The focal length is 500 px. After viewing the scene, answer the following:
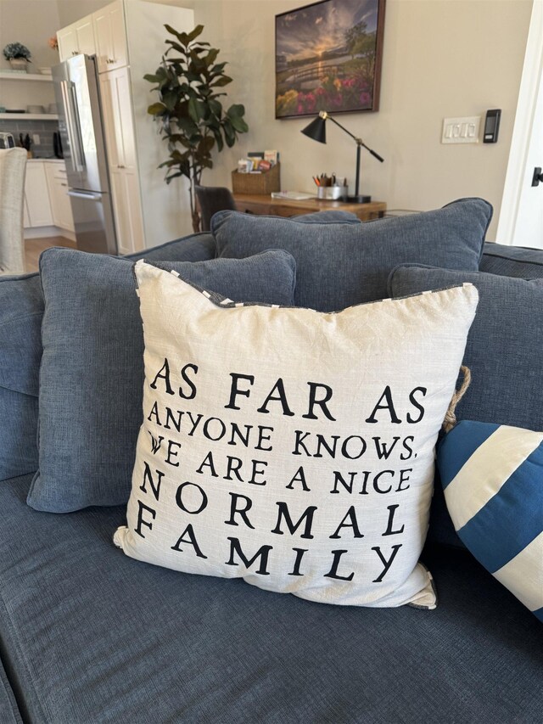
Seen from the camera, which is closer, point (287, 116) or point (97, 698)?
point (97, 698)

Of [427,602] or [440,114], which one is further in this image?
[440,114]

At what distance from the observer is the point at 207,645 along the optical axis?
2.28 ft

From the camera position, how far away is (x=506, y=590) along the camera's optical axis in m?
0.78

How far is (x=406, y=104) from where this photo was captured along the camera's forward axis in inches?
108

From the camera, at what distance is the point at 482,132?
2.46m

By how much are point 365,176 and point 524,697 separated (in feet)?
9.68

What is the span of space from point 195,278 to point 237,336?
27 centimetres

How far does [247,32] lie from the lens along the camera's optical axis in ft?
11.9

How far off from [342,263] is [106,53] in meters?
4.07

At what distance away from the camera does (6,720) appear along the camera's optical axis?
65 centimetres

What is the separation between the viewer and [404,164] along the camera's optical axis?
2.85 m

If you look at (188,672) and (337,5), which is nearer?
(188,672)

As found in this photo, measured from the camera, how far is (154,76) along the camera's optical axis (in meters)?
3.57

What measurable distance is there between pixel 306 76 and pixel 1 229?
2.13 meters

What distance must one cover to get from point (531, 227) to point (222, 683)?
2650 millimetres

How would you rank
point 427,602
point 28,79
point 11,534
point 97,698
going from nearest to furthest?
point 97,698 → point 427,602 → point 11,534 → point 28,79

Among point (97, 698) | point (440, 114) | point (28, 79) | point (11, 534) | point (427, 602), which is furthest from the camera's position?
point (28, 79)

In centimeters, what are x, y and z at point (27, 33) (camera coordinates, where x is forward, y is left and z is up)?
(599, 294, 395)

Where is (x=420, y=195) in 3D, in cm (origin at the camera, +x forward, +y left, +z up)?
(282, -84, 94)

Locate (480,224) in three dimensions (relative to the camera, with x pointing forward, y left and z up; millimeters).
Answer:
(1001, -420, 276)

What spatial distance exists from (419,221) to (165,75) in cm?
330

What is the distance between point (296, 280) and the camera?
1.02 meters
